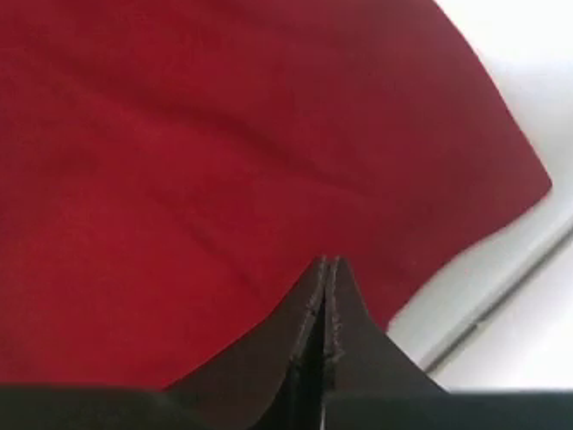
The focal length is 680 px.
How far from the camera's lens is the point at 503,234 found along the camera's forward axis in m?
0.284

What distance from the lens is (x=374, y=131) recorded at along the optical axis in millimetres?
258

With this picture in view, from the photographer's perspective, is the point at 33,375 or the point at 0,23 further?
the point at 33,375

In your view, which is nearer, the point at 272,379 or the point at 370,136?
the point at 272,379

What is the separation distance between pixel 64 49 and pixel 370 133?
112mm

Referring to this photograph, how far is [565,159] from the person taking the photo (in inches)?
10.85

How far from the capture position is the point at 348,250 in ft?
0.883

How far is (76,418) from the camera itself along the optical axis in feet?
0.113

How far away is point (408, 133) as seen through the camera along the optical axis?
259 mm

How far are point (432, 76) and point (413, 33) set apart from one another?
0.018m

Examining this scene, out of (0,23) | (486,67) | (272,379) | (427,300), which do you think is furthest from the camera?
(427,300)

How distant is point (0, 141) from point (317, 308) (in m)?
0.170

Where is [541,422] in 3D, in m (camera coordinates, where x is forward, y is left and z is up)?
(0.032, -0.012, -0.010)

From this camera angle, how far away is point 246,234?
10.45 inches

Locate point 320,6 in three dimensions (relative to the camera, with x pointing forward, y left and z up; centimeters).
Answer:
(23.7, -1.2, 7.4)

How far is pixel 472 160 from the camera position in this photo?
267 millimetres

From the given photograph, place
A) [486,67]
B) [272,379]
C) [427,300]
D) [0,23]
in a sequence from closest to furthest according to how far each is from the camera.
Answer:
1. [272,379]
2. [0,23]
3. [486,67]
4. [427,300]

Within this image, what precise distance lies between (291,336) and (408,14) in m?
0.177

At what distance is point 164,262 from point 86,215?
0.109 ft

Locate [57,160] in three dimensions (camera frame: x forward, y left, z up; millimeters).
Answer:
(246, 80, 19)

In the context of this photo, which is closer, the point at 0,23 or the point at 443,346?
the point at 0,23

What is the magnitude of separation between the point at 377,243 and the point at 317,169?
3.9 centimetres

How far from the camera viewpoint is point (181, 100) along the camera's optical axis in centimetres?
24.3
